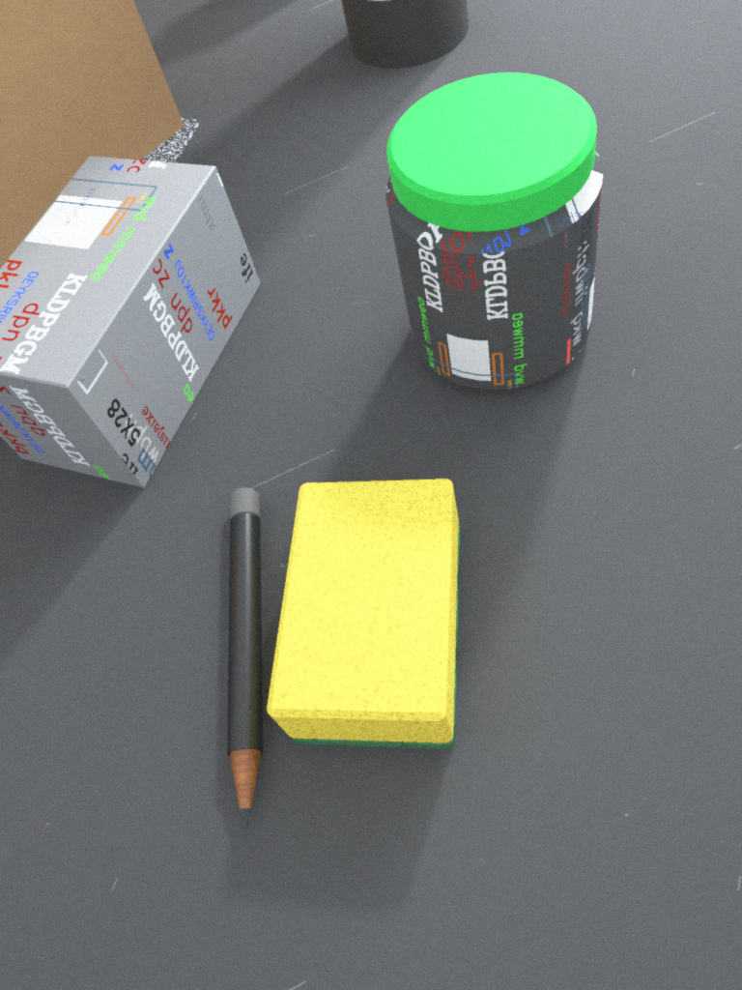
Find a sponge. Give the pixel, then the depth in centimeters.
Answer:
(370,616), 26.0 centimeters

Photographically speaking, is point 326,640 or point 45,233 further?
point 45,233

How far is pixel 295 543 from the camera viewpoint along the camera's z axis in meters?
0.28

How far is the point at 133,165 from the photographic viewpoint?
0.36 metres

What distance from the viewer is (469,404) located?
34.3 cm

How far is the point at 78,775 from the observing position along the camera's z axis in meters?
0.28

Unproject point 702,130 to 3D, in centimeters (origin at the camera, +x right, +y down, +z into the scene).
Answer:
(17.1, -18.8, 41.0)

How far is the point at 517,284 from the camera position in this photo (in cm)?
28.8

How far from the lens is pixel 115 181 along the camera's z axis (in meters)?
0.36

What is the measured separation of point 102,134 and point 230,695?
1.137ft

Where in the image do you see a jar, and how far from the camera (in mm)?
[497,226], 270 mm

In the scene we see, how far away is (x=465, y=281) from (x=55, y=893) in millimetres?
252

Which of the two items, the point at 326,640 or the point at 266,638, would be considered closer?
the point at 326,640

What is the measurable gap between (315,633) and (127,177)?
9.00 inches

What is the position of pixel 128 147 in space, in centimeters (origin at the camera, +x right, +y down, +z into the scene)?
(-14.5, -20.7, 47.4)

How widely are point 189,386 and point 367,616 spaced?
16.1cm

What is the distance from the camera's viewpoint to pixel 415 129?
28.7 centimetres

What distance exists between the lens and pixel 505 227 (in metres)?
0.27

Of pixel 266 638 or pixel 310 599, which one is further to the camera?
pixel 266 638
